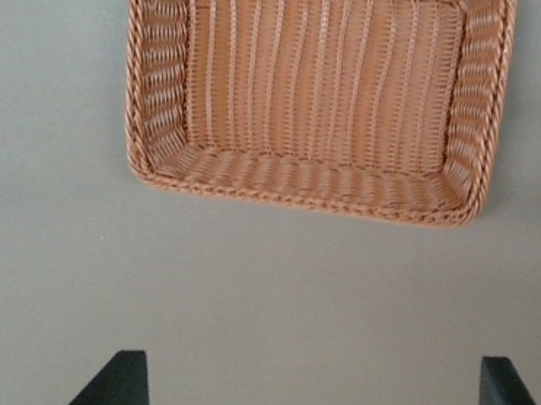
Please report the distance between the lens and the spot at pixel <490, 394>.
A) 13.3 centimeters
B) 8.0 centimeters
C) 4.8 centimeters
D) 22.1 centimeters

A) 13.3 centimeters

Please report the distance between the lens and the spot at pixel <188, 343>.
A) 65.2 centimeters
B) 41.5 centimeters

A) 65.2 centimeters

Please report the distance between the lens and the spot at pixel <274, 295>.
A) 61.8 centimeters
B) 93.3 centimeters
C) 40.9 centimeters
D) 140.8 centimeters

A) 61.8 centimeters

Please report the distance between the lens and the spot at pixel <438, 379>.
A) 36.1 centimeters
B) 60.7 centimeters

B) 60.7 centimeters

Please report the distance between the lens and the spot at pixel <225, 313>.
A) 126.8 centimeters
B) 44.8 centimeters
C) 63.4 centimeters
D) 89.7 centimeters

C) 63.4 centimeters

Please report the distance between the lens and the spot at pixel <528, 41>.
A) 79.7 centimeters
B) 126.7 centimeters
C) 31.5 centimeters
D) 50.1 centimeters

D) 50.1 centimeters

